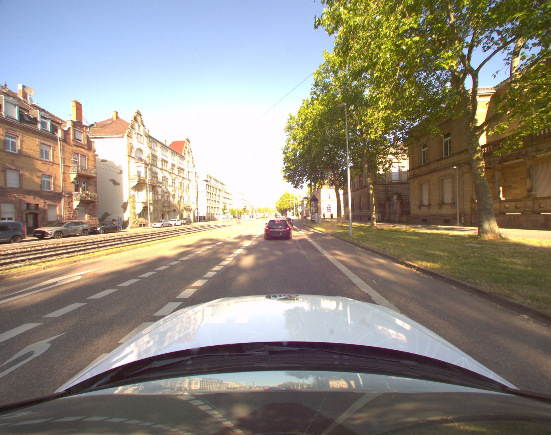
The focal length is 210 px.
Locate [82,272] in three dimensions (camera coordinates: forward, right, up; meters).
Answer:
(5.89, -5.62, -1.58)

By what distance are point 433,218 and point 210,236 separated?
19572 mm

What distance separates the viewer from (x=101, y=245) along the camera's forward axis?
14034 millimetres

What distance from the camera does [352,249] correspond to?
30.7 ft

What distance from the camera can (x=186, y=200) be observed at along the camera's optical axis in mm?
58150

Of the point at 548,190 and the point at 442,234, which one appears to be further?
the point at 548,190

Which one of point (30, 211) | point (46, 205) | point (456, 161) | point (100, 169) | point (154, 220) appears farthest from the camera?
point (154, 220)

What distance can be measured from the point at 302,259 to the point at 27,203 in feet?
101

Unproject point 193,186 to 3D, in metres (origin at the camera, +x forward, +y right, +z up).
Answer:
(61.96, -25.65, 8.84)

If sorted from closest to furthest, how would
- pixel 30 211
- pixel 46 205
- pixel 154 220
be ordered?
pixel 30 211 < pixel 46 205 < pixel 154 220

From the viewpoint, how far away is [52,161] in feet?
79.3

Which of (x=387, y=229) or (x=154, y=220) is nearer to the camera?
(x=387, y=229)

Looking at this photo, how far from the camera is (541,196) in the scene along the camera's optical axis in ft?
41.2

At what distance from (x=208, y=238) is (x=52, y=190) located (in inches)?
944

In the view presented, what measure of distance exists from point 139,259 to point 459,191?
825 inches

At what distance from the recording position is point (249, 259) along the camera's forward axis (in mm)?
7548

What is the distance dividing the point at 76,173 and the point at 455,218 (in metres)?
41.0

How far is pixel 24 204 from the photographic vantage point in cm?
2135

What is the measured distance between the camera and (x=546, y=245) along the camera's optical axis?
6.71 m

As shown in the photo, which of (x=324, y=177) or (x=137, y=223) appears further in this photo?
(x=137, y=223)

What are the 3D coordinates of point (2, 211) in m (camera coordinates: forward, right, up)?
(19.76, -26.50, 0.49)

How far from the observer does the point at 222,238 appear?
14.8 m

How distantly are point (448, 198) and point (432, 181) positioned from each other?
216 cm
